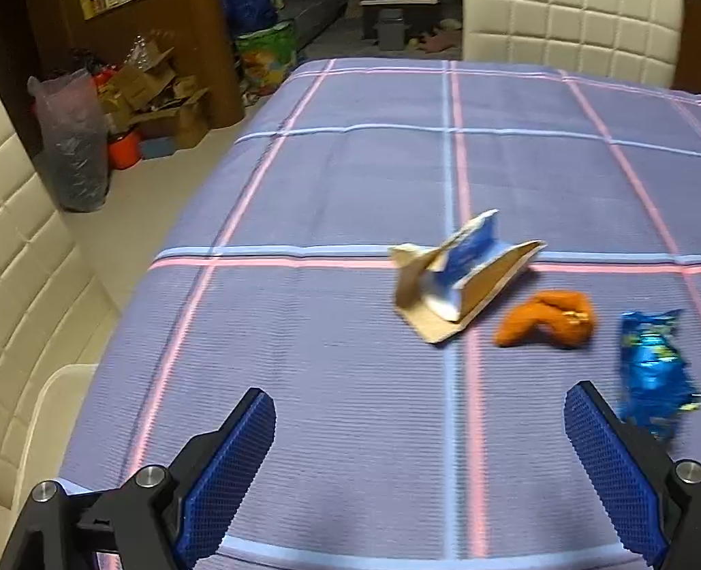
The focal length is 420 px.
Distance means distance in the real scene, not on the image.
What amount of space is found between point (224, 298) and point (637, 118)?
0.45 metres

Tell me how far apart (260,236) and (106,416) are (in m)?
0.15

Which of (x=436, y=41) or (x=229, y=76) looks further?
(x=436, y=41)

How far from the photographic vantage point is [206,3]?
1.70 meters

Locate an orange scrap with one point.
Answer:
(545,320)

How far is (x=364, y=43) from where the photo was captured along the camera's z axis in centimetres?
302.0

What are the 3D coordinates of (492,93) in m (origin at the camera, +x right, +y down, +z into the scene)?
(0.150, -0.212, 0.406)

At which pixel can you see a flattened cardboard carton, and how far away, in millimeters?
(460, 282), 199 millimeters

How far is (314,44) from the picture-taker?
3.14 metres

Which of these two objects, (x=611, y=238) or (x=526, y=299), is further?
(x=611, y=238)

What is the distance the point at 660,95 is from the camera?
1.339ft

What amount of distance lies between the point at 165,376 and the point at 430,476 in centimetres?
14.7

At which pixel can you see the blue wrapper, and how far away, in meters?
(651,372), 0.142 meters

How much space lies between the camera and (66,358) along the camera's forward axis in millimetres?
522

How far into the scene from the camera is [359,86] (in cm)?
44.3

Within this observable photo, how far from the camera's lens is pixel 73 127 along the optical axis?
1646 mm

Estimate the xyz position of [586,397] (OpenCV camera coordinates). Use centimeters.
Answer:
(6.0, 3.0, 9.3)

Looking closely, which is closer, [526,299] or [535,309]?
[535,309]

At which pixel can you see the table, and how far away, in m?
(351, 181), 0.310 m

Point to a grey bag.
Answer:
(73, 147)

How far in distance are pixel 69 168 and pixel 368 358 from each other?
7.095ft

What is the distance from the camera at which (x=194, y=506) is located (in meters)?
0.07
